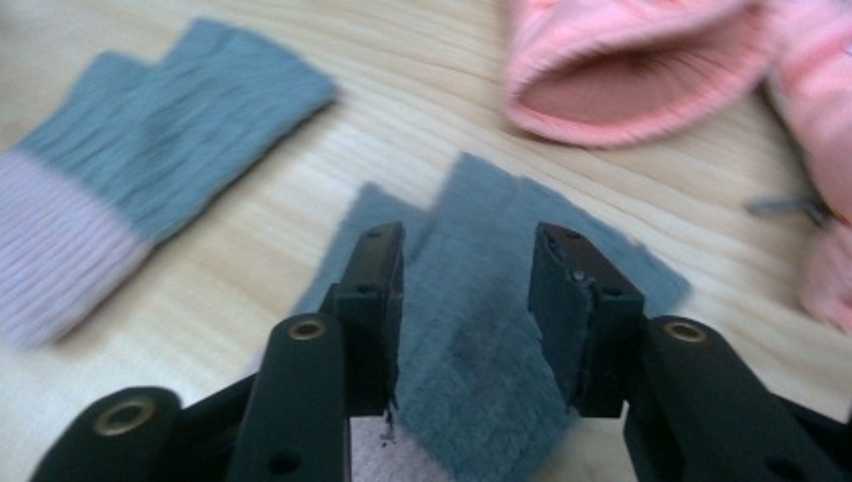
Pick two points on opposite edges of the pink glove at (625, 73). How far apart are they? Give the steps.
Real size ≈ 9.7 cm
Edge pixels: (507, 73), (764, 73)
Size in pixels = 764 - 507 = 257 px
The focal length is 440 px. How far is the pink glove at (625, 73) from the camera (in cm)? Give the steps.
Distance from the camera = focal length * real size / size in pixels = 440 * 9.7 / 257 = 16.6 cm
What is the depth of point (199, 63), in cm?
20.2
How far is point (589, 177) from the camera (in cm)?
17.9
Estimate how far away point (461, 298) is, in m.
0.159
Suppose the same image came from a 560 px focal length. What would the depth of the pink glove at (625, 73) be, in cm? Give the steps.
Distance from the camera = focal length * real size / size in pixels = 560 * 9.7 / 257 = 21.1 cm
